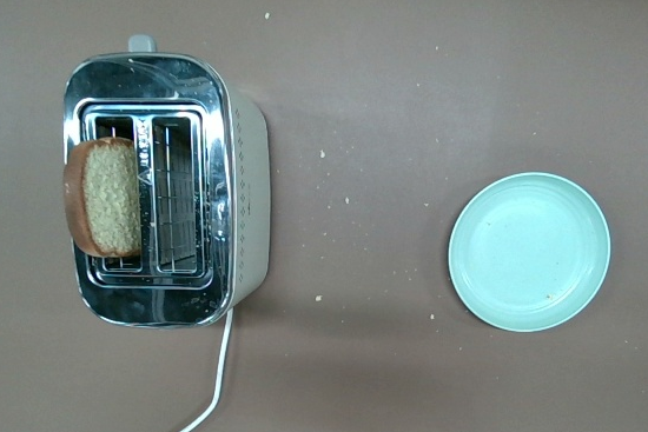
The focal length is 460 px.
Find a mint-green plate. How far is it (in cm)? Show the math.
Location: (531, 241)
Edges: (449, 252), (609, 252)
Apparent size = 609 − 449 = 160 px
Actual size ≈ 19.7 cm
Depth = focal length × actual size / apparent size = 460 × 19.7 / 160 = 56.6 cm
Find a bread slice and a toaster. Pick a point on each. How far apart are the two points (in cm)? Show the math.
Bread slice: at (101, 194), depth ≈ 38.4 cm
Toaster: at (198, 135), depth ≈ 39.7 cm
Difference across the image ≈ 9.5 cm
Depth difference = 39.7 − 38.4 = 1.3 cm
Straight-line distance = √(difference across the image² + depth difference²) = √(9.5² + 1.3²) = 9.6 cm
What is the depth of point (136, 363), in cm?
62.8
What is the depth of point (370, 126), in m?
0.563
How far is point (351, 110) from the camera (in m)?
0.561
